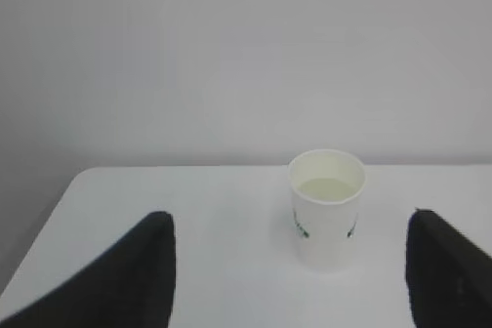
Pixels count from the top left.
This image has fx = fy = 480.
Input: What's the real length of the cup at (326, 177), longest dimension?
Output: 126 millimeters
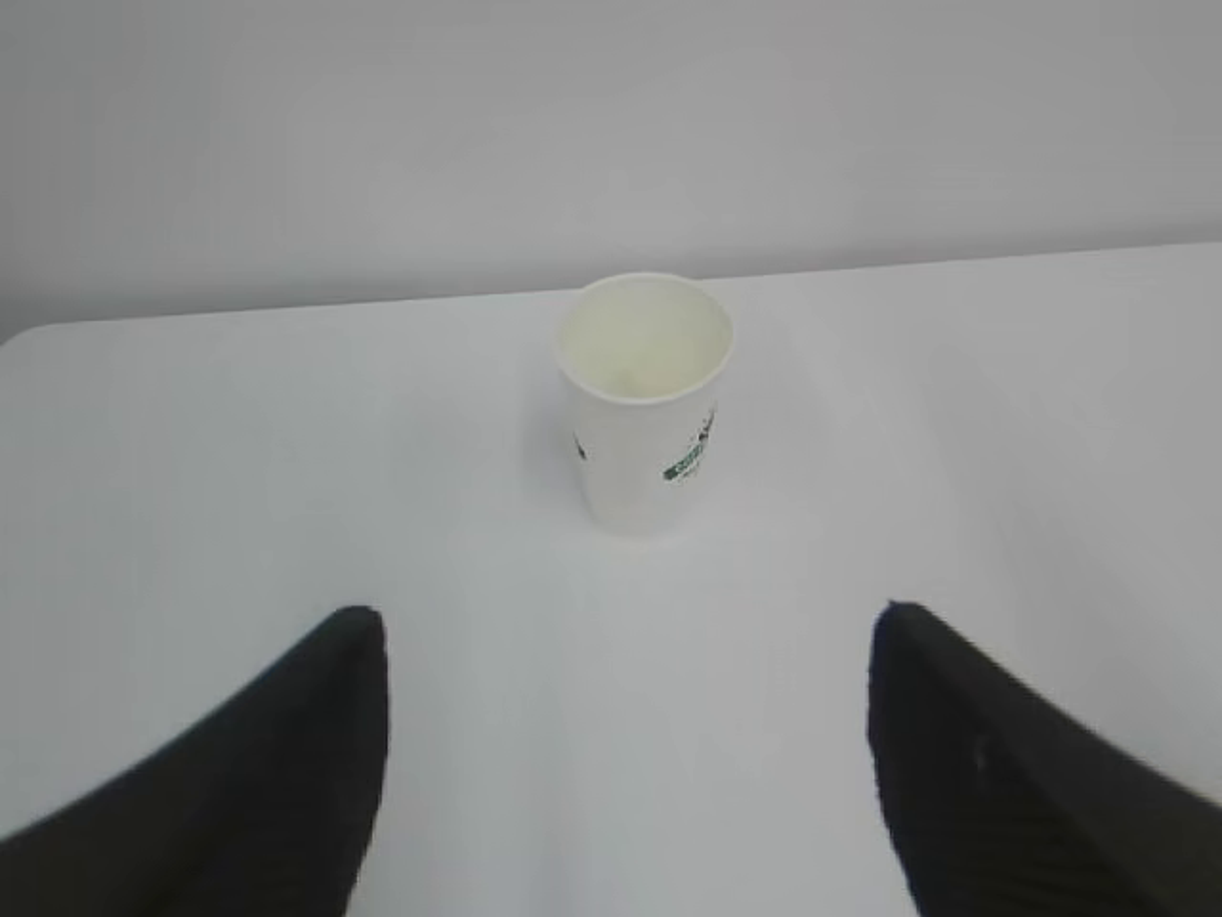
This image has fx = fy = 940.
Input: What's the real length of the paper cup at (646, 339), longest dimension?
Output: 133 millimeters
